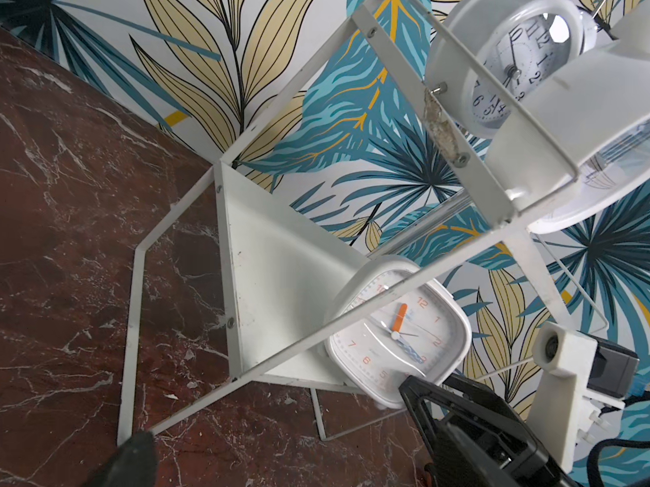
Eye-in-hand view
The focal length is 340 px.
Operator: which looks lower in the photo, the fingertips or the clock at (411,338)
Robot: The fingertips.
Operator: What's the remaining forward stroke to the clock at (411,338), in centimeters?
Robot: 13.3 cm.
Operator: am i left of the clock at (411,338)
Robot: Yes.
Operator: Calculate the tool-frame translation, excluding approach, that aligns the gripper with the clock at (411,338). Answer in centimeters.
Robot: 8.6 cm to the right, 7.9 cm down.
